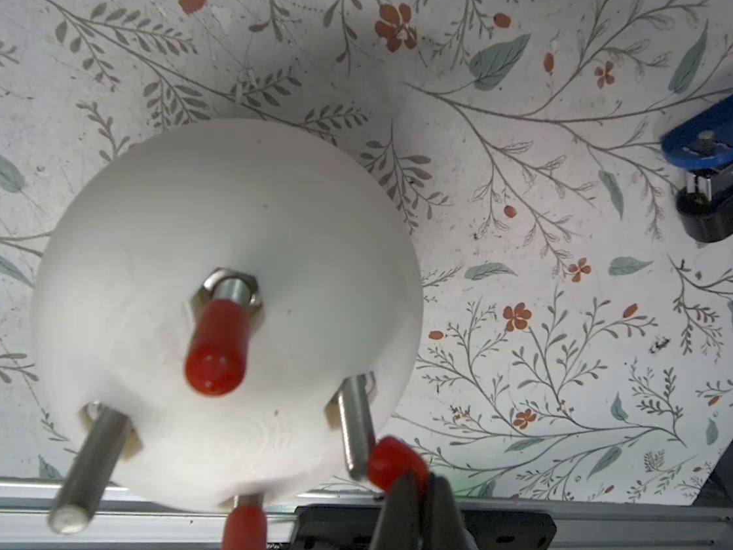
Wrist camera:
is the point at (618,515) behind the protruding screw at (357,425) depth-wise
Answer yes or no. yes
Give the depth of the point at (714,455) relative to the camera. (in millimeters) Around 343 mm.
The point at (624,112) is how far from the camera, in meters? It's roughly 0.214 m from the lens.
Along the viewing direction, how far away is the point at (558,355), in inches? Estimated at 10.8 in.
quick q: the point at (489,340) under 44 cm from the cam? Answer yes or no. yes
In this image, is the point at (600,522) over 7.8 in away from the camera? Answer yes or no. yes
